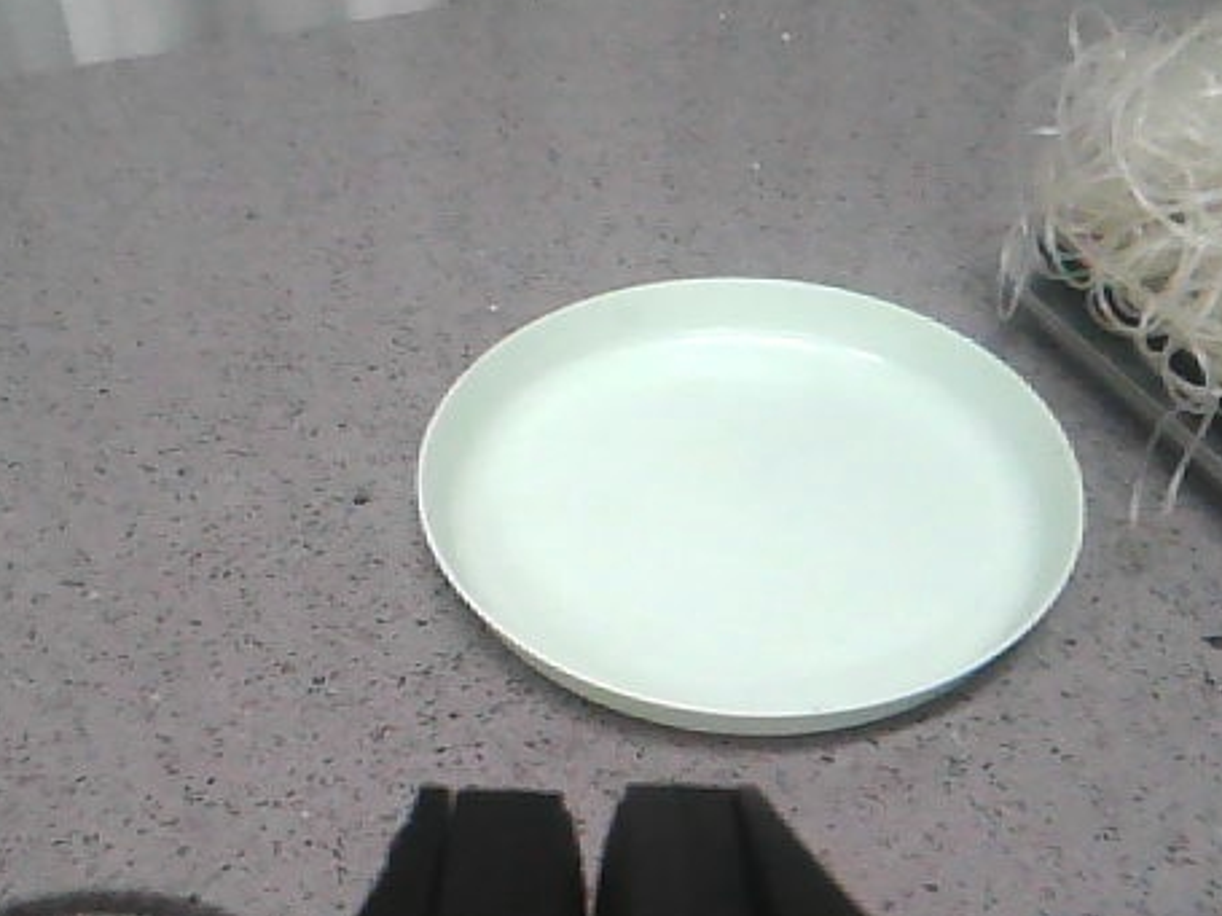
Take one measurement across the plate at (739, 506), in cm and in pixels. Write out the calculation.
Actual size ≈ 18.2 cm
Edge pixels: (420, 507), (1081, 507)
Apparent size = 1081 - 420 = 661 px
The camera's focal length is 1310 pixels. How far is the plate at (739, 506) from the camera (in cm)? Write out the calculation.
Depth = focal length · actual size / apparent size = 1310 · 18.2 / 661 = 36.1 cm
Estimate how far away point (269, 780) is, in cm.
32.2
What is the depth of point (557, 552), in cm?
37.5
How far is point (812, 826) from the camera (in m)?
0.31
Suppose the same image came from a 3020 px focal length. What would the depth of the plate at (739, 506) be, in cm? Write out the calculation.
Depth = focal length · actual size / apparent size = 3020 · 18.2 / 661 = 83.2 cm
